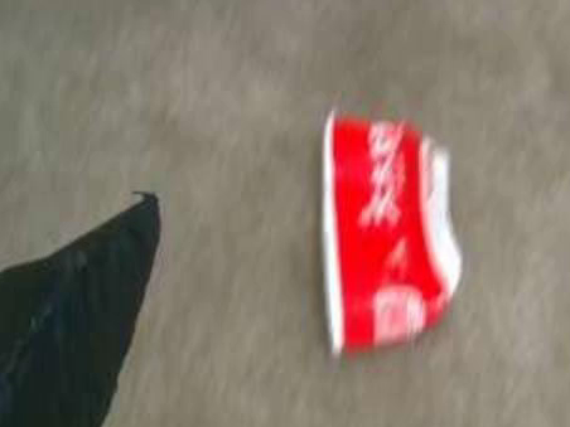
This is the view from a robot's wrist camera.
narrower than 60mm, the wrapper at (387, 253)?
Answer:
No
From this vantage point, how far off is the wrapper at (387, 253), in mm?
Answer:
504mm or so.
